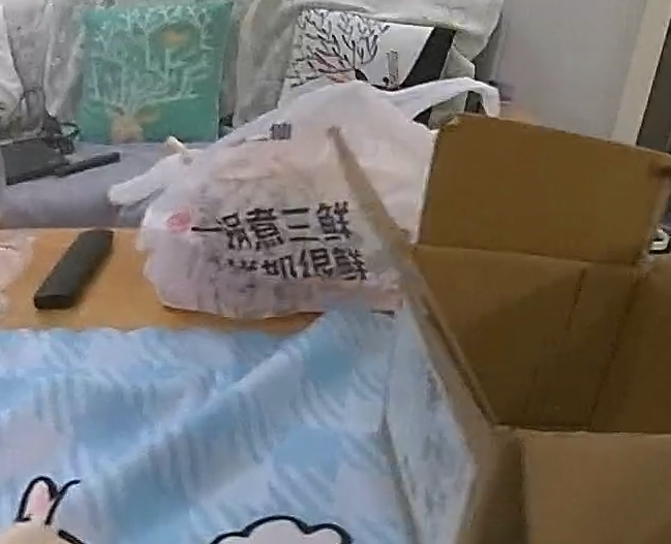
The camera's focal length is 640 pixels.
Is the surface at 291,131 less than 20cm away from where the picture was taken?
no

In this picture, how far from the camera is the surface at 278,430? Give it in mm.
348mm

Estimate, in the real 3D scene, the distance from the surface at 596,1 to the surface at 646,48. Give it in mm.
195mm

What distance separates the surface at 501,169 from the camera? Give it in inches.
11.8in

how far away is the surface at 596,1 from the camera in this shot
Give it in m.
1.556m

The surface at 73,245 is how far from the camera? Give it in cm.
57.7cm

